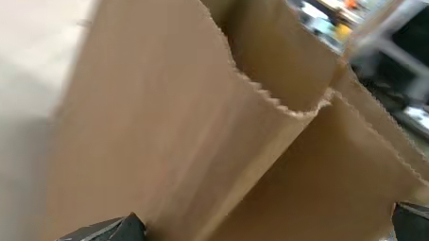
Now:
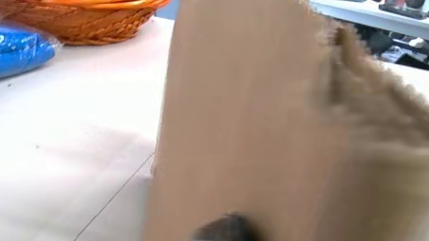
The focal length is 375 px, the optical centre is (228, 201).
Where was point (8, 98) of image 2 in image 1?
out of view
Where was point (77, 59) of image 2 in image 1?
out of view
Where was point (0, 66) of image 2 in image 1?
out of view
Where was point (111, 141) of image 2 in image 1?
[6, 35]
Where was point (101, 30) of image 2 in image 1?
out of view
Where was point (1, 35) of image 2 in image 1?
out of view
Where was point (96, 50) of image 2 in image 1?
out of view
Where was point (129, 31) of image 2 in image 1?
out of view
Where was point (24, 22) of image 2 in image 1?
out of view
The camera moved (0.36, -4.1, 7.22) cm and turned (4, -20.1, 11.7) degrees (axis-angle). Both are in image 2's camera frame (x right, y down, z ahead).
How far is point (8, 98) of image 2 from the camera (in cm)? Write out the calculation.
Same point in image 1: out of view, so can't triangulate
Estimated depth ≈ 35.3 cm
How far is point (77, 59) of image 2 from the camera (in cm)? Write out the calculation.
Same point in image 1: out of view, so can't triangulate
Estimated depth ≈ 45.4 cm
